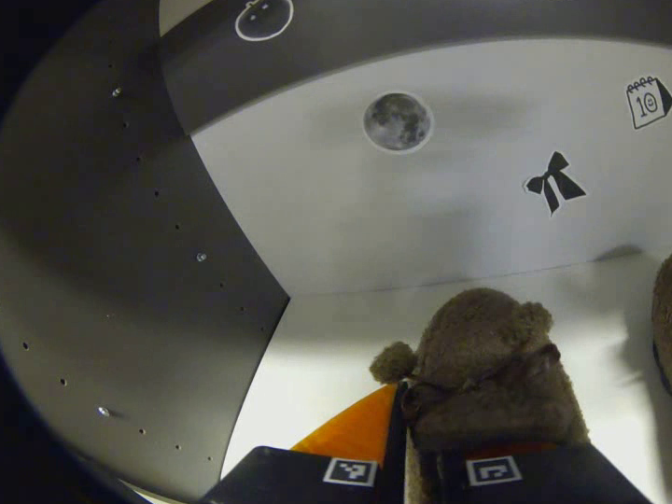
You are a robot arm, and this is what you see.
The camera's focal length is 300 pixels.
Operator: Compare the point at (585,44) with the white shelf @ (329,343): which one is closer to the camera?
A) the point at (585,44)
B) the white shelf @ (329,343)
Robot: A
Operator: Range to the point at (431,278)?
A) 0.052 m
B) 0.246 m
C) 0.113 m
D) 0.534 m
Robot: B
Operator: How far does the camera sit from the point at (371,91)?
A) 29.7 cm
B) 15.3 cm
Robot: B
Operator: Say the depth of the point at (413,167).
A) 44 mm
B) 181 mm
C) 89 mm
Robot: B
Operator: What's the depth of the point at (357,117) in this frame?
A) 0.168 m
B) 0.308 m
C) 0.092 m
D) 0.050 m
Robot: A
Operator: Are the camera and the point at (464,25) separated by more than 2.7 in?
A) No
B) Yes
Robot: B
